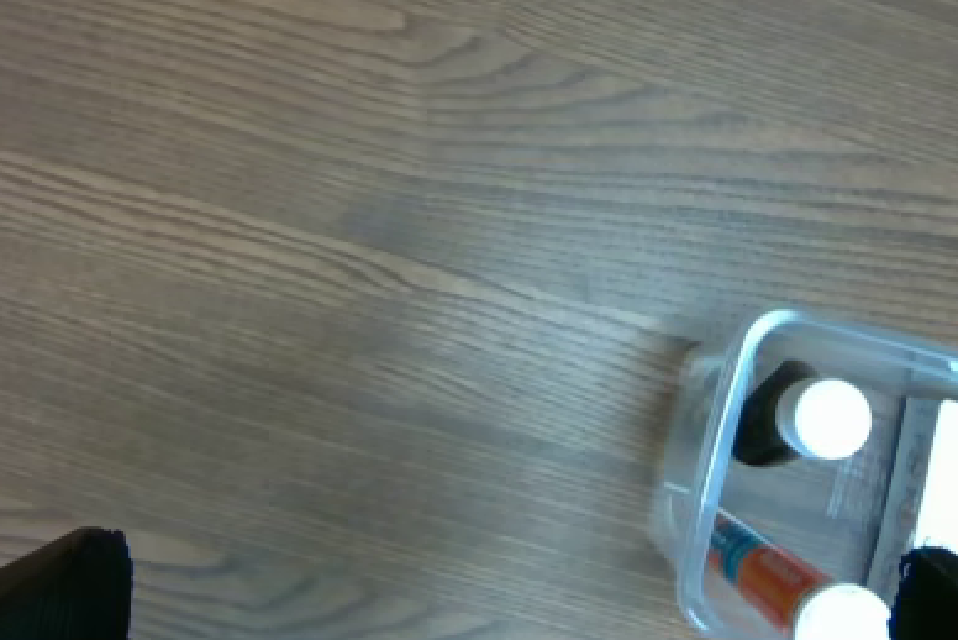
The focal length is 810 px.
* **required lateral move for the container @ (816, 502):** Right.
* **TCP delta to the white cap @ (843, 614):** Right: 111 millimetres / down: 140 millimetres / forward: 121 millimetres.
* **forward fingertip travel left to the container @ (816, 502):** 252 millimetres.
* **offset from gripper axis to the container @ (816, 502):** Right: 158 millimetres / down: 206 millimetres.
